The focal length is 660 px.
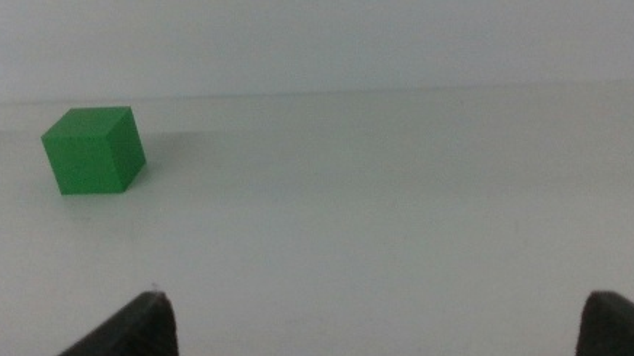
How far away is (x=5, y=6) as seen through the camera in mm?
636

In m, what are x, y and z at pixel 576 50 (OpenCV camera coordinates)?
(0.236, -0.116, 0.593)

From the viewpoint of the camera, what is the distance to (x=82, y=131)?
1.603 ft

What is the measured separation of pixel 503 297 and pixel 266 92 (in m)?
0.357

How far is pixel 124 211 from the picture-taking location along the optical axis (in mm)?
490

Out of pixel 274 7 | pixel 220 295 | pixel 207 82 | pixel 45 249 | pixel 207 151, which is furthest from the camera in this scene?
pixel 207 82

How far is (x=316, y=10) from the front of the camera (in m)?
0.604

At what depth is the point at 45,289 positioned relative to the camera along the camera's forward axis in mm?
413

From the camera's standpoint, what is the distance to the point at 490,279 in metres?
0.384

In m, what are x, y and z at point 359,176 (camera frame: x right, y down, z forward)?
(0.033, -0.001, 0.505)

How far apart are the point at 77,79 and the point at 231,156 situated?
0.217 metres

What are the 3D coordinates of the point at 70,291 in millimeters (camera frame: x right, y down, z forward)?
(-151, 70, 409)

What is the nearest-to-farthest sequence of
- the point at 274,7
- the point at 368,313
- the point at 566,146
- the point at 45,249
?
1. the point at 368,313
2. the point at 45,249
3. the point at 566,146
4. the point at 274,7

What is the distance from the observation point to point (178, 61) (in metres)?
0.645

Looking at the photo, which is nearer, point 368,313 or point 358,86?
point 368,313

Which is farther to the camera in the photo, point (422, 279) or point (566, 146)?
point (566, 146)

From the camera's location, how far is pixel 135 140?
534mm

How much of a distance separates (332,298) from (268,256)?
6.0 centimetres

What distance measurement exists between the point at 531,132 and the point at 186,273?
12.15 inches

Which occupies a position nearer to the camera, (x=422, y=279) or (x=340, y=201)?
(x=422, y=279)

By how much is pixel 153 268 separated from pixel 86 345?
33.7cm

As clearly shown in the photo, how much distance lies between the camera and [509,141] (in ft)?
1.751

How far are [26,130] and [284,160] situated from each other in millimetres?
270
